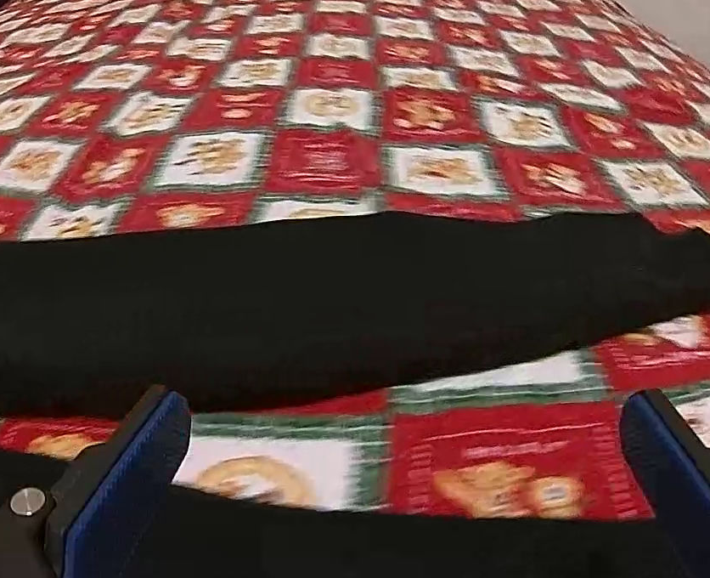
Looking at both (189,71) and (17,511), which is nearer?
(17,511)

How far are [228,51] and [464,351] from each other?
531 mm

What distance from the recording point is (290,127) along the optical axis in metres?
0.444

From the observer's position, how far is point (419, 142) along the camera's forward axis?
0.433 metres

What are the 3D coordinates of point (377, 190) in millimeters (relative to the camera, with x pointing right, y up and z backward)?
(16, 71, -376)

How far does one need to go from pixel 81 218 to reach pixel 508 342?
11.95 inches

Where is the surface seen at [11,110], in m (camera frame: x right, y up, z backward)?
(-0.399, 0.190, -0.479)

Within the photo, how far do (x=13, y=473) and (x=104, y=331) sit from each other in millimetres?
84

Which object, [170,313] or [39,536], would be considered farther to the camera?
[170,313]

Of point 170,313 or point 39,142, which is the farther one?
point 39,142

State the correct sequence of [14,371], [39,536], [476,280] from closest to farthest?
[39,536]
[14,371]
[476,280]

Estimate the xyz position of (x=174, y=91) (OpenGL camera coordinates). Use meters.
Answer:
(-0.196, 0.204, -0.506)

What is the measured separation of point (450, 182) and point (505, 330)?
0.178 m

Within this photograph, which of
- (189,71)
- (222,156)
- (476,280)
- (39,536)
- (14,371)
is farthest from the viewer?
(189,71)

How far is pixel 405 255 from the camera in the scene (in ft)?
0.925

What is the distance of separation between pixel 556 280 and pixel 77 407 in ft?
0.817

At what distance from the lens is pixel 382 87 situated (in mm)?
518

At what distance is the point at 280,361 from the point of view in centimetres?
22.7

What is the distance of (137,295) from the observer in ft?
0.824

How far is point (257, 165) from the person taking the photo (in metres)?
0.397

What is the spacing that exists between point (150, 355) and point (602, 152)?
42.2 centimetres

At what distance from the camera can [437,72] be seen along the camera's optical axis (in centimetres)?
55.9

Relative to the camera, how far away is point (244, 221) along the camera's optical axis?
0.342 meters
